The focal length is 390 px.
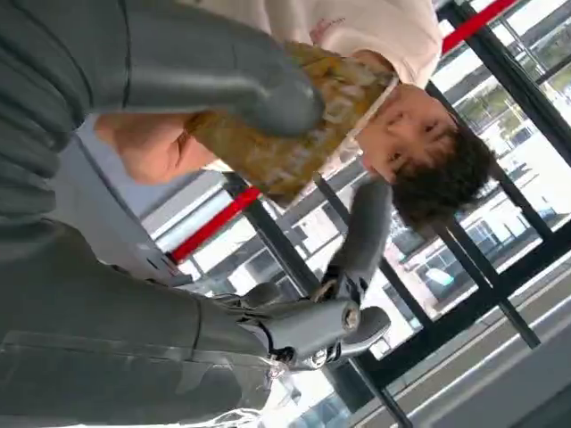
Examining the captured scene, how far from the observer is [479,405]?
268.4 cm

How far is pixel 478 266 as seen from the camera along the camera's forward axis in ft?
10.209

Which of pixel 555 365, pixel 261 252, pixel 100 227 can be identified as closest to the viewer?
pixel 100 227

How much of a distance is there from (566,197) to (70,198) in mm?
3511

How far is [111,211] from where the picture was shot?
122.7 cm

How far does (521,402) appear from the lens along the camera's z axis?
2.615 m

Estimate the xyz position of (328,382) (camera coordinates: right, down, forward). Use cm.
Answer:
(40.5, 155.9, 351.5)

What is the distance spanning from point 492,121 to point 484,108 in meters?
0.138

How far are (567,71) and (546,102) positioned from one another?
0.382 metres

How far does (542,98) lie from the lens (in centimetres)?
304.8

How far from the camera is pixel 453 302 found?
3.191 metres

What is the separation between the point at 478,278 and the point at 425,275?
44.0 centimetres

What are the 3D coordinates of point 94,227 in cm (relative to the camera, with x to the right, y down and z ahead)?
(-54.9, 4.0, 116.7)

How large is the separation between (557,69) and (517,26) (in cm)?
51.5

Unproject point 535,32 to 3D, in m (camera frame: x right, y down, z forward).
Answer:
(2.194, -1.597, 3.178)

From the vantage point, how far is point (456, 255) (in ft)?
10.507

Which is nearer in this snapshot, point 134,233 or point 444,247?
point 134,233

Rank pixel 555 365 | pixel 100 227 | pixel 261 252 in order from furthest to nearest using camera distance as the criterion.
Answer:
pixel 261 252 → pixel 555 365 → pixel 100 227

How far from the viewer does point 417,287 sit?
10.804 feet

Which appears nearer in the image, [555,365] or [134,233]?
[134,233]

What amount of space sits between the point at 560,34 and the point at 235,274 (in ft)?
11.779

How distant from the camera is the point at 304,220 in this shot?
3.578 m
